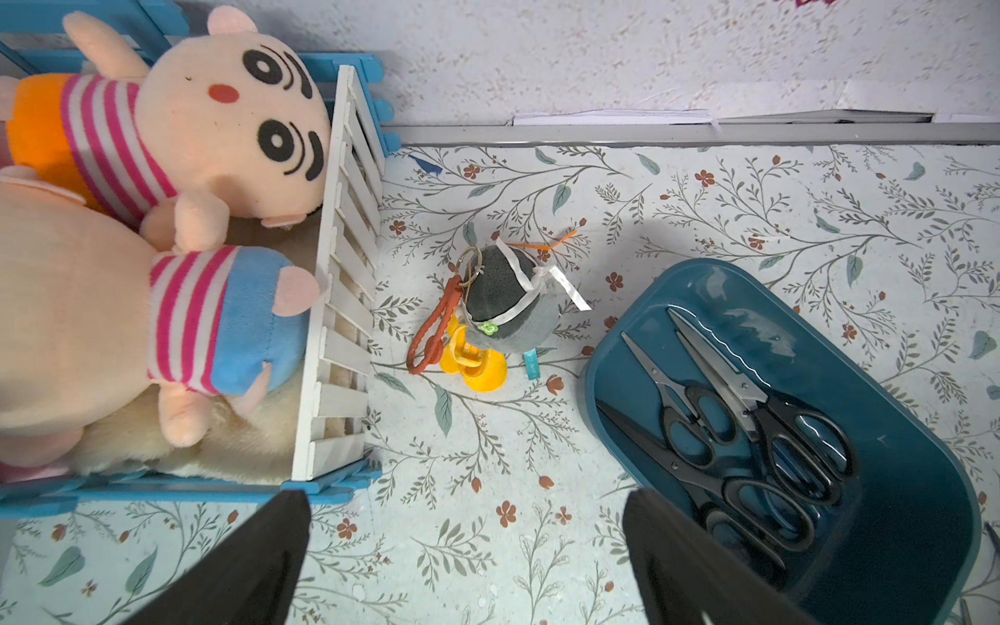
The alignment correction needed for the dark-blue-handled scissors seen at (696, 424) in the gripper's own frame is 17.9 cm to the right and 11.7 cm down.
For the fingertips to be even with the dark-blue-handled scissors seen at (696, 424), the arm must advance 15.0 cm.
